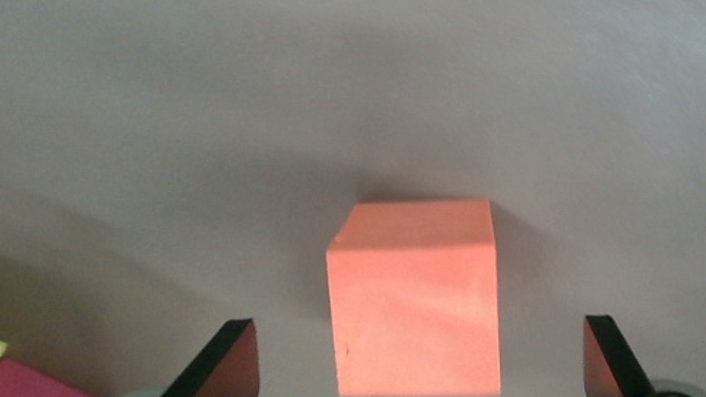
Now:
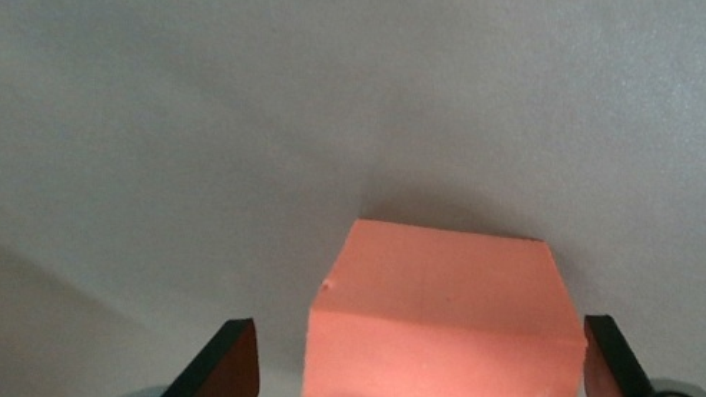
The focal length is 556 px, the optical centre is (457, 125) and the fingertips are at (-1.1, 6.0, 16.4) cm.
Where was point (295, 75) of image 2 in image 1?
[298, 106]
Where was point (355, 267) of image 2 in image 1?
[356, 229]
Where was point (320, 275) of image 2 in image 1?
[331, 236]
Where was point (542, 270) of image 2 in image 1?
[480, 214]
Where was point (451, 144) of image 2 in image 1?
[415, 141]
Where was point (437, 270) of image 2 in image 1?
[411, 223]
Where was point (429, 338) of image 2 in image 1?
[403, 258]
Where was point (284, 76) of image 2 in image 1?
[291, 108]
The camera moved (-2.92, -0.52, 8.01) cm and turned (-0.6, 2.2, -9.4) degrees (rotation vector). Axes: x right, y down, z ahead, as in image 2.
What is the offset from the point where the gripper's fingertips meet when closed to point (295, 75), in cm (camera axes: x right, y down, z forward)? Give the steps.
In image 1: (298, 106)
Lens distortion: small, but the shift is too small to rely on once the turn is undone
Depth by eye: about 17.0 cm
Right of the camera = (x - centre x) * depth / focal length = (295 - 457) * 17.0 / 556 = -5.0 cm
Down from the camera = (y - centre y) * depth / focal length = (75 - 125) * 17.0 / 556 = -1.5 cm
From the fingertips = (right, down, depth) - fingertips = (-5.0, -1.5, 17.0) - (-1.1, 6.0, 16.4) = (-3.9, -7.5, 0.6) cm
Would closing now pinch that exact spot? no
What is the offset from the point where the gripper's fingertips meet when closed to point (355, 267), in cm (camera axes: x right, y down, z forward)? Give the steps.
In image 1: (356, 229)
Lens distortion: small
Without the rotation = (356, 229) rotated by (0.6, -2.2, 9.4) degrees = (319, 204)
Shift in y = 204 - 267 = -63 px
Pixels from centre = 204 - 125 = 79 px
Depth = (focal length * move down - pixels from centre * move ahead) / shift = (556 * (-0.52) - 79 * 8.01) / (-63) = (-289.12 - 632.79) / (-63) = -921.91 / (-63) = 14.6 cm
Right of the camera = (x - centre x) * depth / focal length = (355 - 457) * 14.6 / 556 = -2.7 cm
Down from the camera = (y - centre y) * depth / focal length = (267 - 125) * 14.6 / 556 = 3.7 cm
From the fingertips = (right, down, depth) - fingertips = (-2.7, 3.7, 14.6) - (-1.1, 6.0, 16.4) = (-1.6, -2.3, -1.8) cm
Would closing now pinch that exact spot? no
